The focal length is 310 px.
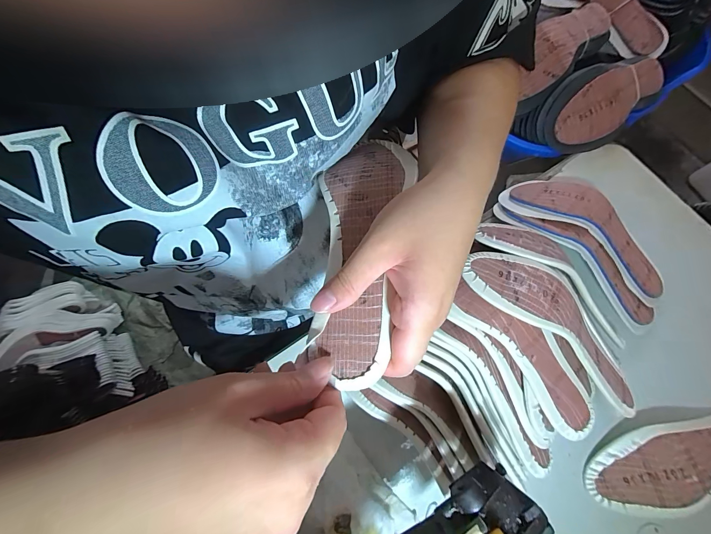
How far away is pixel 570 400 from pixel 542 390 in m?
0.032

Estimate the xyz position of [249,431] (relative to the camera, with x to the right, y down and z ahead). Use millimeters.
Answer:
(-42, 66, 125)

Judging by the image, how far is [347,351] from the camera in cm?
19.4

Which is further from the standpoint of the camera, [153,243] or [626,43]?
[626,43]

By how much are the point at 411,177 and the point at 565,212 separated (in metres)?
0.271

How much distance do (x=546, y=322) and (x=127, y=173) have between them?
322mm

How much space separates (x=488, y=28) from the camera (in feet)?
0.863

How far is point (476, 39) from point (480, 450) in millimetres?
376

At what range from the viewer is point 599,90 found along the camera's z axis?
0.446 meters

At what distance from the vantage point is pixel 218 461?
115 millimetres

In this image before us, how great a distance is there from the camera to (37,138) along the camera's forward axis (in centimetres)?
12.9

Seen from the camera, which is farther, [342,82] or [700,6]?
[700,6]

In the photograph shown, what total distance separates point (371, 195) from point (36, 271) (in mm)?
1445

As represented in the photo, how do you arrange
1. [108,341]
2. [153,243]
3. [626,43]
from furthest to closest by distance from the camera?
[108,341] → [626,43] → [153,243]

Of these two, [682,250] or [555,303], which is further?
[682,250]

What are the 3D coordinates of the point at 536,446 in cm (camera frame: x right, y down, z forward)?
(17.1, 17.0, 29.7)

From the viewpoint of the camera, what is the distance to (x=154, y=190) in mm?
163

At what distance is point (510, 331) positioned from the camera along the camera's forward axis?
0.294 meters

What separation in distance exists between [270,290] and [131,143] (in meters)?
0.168

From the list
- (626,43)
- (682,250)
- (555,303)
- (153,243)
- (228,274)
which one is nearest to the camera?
(153,243)

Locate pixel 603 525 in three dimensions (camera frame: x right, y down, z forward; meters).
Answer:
(0.261, 0.271, 0.329)

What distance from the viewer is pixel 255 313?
33.9cm

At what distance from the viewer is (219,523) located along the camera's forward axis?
0.370ft
